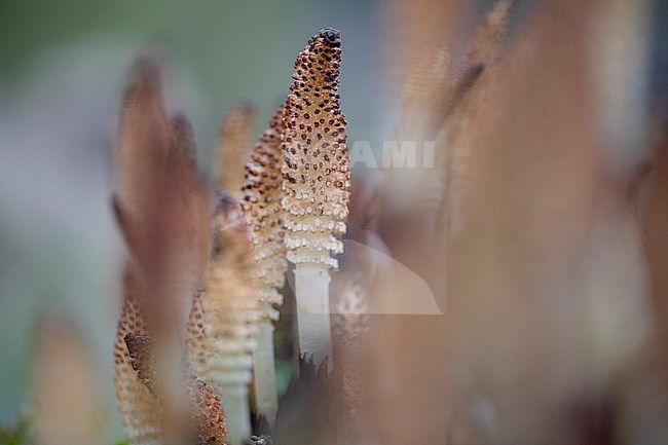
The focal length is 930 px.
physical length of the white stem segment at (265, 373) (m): 0.025
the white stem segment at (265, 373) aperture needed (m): 0.005
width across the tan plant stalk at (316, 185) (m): 0.014
